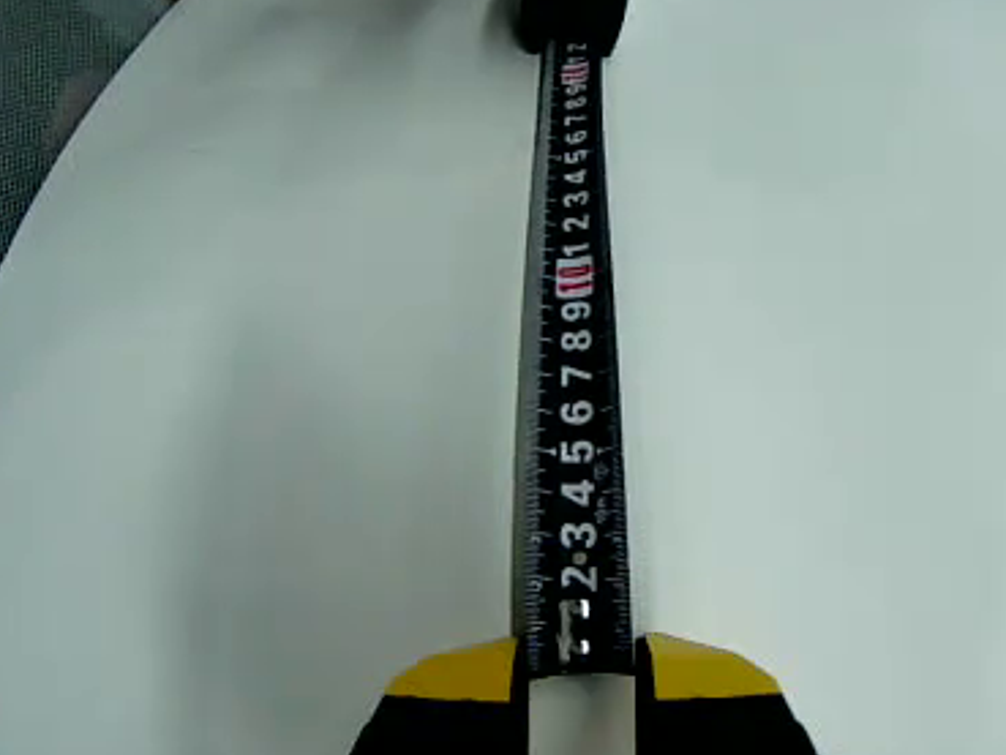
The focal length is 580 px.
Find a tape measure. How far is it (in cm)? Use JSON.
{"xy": [571, 568], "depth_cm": 12.2}
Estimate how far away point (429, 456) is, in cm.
14.6
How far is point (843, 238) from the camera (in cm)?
18.8
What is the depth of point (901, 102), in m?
0.232
